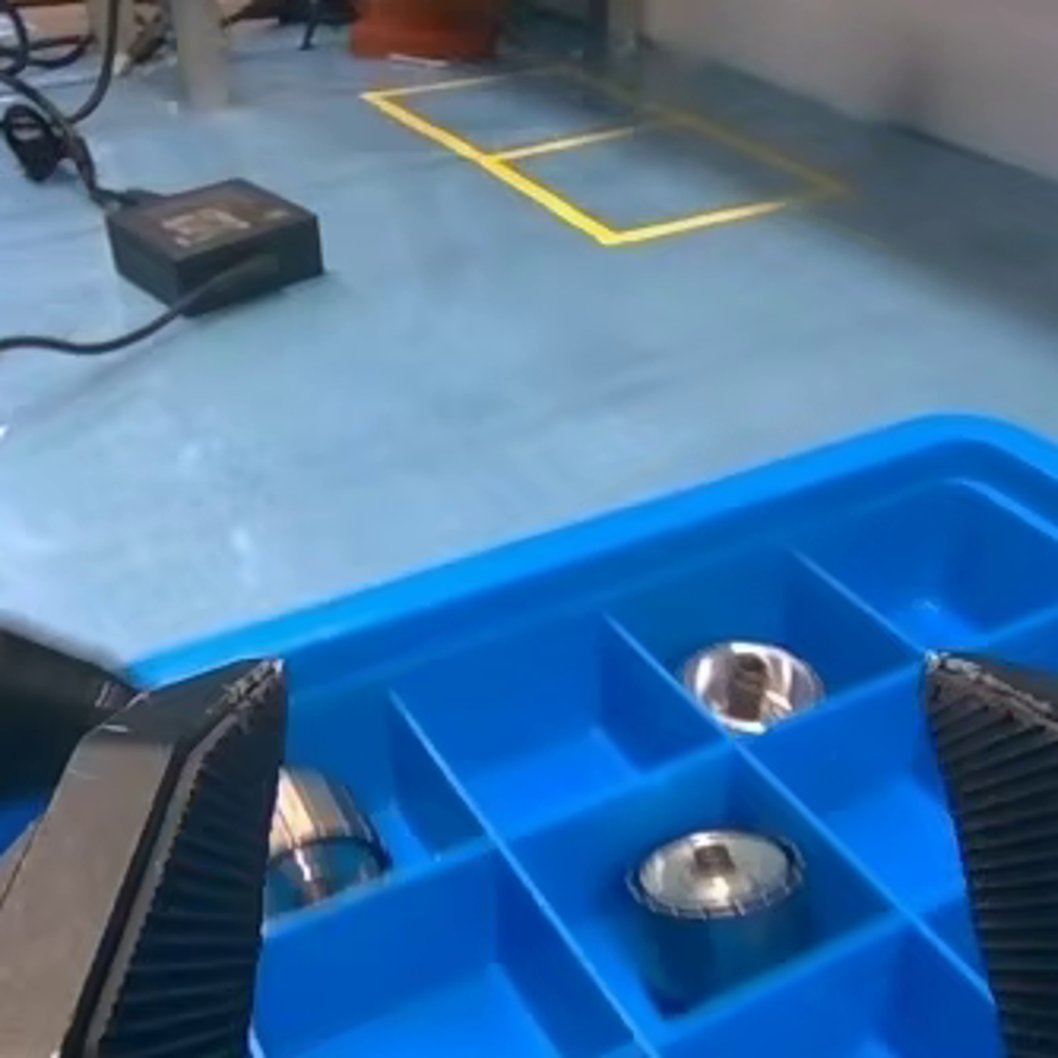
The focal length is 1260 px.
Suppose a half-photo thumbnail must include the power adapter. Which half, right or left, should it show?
left
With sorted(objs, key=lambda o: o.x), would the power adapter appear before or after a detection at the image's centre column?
before
